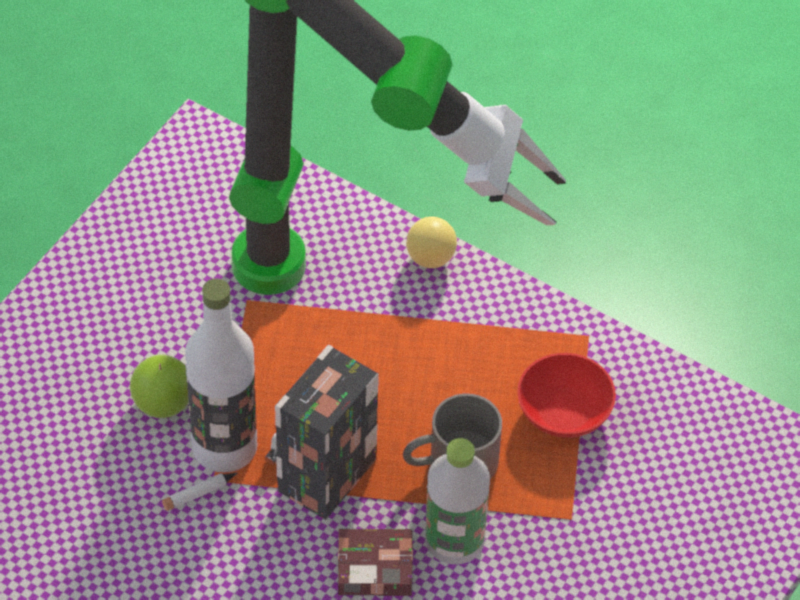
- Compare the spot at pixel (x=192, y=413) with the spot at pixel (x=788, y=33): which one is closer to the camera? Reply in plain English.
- Of the spot at pixel (x=192, y=413) and the spot at pixel (x=788, y=33), the one in front from the camera's view is the spot at pixel (x=192, y=413).
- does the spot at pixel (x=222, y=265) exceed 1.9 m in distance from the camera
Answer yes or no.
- Yes
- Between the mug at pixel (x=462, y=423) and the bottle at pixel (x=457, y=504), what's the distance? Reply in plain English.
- Going straight from the mug at pixel (x=462, y=423) to the bottle at pixel (x=457, y=504) covers 0.21 m.
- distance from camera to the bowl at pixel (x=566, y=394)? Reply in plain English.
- Looking through the camera, the bowl at pixel (x=566, y=394) is about 3.35 m away.
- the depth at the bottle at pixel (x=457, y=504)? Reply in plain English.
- Looking through the camera, the bottle at pixel (x=457, y=504) is about 3.11 m away.
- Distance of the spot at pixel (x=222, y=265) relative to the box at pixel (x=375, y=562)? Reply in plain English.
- The direct distance between the box at pixel (x=375, y=562) and the spot at pixel (x=222, y=265) works out to 0.47 m.
